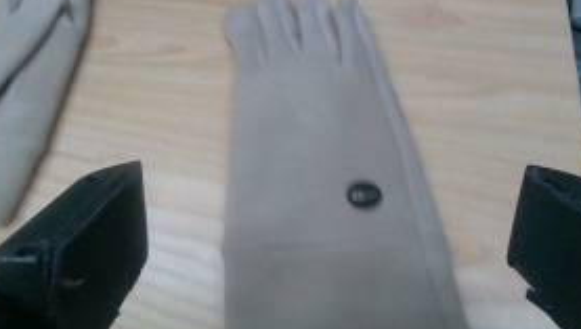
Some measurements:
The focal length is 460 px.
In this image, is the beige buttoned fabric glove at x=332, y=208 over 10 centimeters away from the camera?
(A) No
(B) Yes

B

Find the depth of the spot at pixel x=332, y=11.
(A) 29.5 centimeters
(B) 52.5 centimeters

A

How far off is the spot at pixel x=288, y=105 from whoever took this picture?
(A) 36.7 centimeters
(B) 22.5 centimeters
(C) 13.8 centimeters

B

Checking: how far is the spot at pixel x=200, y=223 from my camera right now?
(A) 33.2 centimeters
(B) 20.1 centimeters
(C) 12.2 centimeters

B

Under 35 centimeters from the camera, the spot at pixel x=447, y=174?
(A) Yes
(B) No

A

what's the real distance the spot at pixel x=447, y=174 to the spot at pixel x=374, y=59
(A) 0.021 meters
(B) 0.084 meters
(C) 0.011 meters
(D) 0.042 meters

B

